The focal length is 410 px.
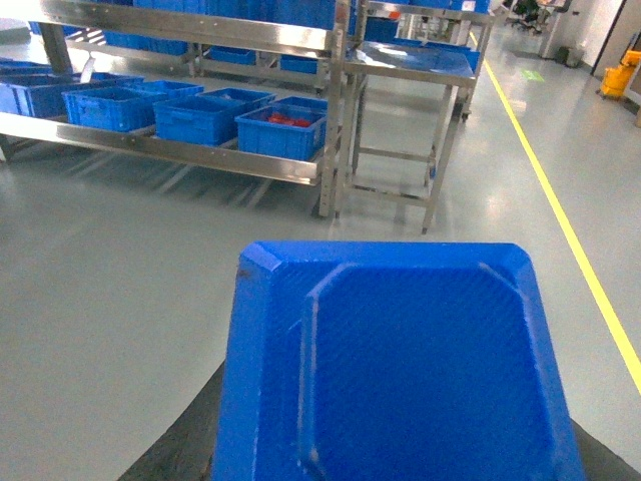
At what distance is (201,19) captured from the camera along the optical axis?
5.121ft

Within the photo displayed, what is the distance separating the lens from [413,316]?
0.205ft

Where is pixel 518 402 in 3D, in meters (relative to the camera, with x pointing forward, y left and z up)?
(0.061, -0.029, -0.023)

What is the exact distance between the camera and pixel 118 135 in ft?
6.365

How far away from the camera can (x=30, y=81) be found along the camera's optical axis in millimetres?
2135

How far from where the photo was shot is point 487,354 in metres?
0.063

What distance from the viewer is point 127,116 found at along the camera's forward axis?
194.5 centimetres

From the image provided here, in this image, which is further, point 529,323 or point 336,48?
point 336,48

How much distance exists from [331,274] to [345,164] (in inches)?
77.90

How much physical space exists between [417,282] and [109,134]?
7.354 feet

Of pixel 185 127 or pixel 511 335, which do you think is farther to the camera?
pixel 185 127

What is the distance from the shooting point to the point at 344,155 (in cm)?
196.5

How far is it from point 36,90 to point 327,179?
1472 mm

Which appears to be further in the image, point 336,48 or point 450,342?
point 336,48

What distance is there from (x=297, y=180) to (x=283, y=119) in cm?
48.2

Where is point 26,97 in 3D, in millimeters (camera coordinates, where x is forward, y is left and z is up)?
(1947, 1461, 738)

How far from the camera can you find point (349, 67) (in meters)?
1.704

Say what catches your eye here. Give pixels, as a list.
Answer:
- blue tray (401, 372)
